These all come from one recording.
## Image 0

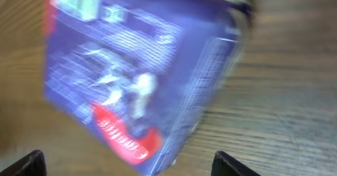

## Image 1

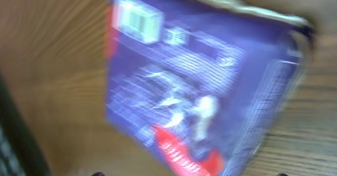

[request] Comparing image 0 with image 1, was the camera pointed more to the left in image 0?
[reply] no
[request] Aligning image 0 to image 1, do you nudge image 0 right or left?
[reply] right
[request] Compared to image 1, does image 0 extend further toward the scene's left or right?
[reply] right
